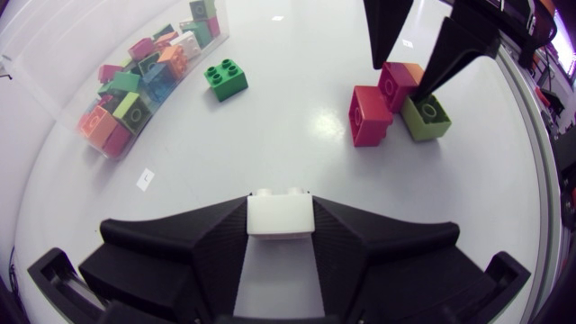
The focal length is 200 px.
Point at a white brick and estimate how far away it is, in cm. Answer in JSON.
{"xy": [281, 216], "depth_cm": 9.3}
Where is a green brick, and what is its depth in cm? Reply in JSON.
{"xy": [225, 78], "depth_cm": 17.1}
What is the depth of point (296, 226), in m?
0.091
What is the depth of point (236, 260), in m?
0.077
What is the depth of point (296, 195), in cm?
9.7
